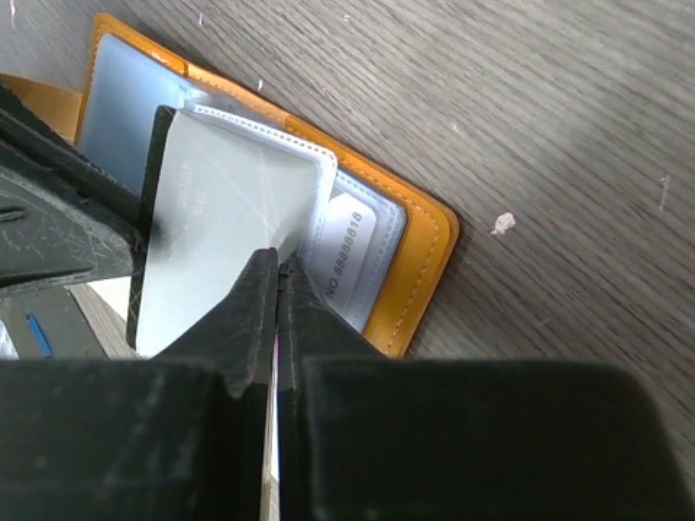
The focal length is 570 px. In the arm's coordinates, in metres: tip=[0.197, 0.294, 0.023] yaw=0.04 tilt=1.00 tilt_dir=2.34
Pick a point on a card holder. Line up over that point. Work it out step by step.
Card holder: pixel (429, 235)
Going straight down, the gripper lands at: (315, 255)
Error right in the picture ~ 0.040 m
Error up in the picture ~ 0.014 m
Picture right, in the arm's axes = (cos(yaw), sin(yaw)) = (cos(0.04), sin(0.04)) = (0.999, 0.040)
Picture up, in the arm's axes = (-sin(yaw), cos(yaw)) = (-0.040, 0.999)
Move = error right * picture right + error up * picture up = 0.040 * (0.999, 0.040) + 0.014 * (-0.040, 0.999) = (0.039, 0.016) m
Goal = tip + move = (0.197, 0.294) + (0.039, 0.016) = (0.236, 0.310) m
Distance to move = sqrt(0.039**2 + 0.016**2) = 0.042 m
Lined up to begin with (within 0.02 m)? 0.042 >= 0.02, so no
